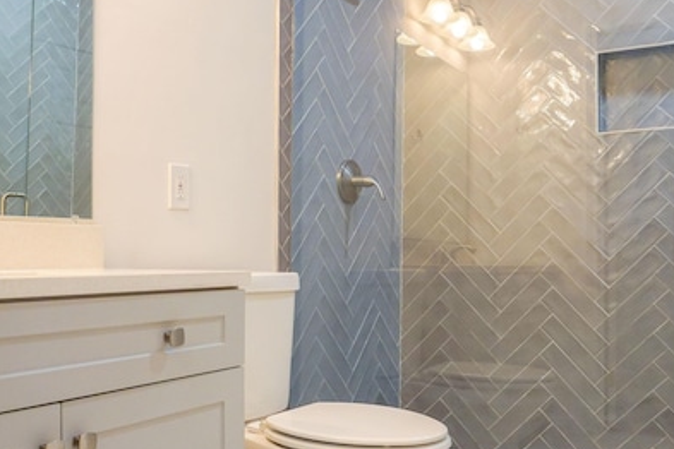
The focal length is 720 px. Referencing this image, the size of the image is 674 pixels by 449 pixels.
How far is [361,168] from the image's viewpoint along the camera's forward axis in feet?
8.63

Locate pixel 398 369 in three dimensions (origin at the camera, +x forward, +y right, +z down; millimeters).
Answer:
(2846, 247, 580)

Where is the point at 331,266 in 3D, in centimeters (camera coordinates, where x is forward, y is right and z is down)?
(241, -2, 14)

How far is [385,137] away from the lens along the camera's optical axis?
2.81 m

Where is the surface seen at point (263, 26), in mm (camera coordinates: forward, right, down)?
(2248, -225, -606)

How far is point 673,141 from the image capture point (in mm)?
2604

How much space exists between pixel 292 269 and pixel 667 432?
4.84 ft

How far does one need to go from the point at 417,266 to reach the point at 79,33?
62.5 inches

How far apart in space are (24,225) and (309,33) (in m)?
1.14

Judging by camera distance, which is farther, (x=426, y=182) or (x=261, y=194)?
(x=426, y=182)

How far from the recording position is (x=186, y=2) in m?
2.03

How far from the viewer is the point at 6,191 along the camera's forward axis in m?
1.61

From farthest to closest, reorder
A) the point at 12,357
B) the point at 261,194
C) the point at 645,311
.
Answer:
the point at 645,311
the point at 261,194
the point at 12,357

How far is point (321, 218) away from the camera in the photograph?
93.5 inches

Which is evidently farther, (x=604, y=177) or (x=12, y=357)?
(x=604, y=177)

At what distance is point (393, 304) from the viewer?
2.81 m

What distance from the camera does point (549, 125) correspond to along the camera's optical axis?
2.78m

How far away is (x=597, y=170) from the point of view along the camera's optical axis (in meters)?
2.70

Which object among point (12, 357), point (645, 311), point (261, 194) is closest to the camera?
point (12, 357)

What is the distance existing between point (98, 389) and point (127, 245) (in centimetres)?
70

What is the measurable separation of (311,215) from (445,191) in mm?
781

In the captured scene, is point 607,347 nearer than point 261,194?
No

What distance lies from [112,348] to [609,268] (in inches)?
79.0
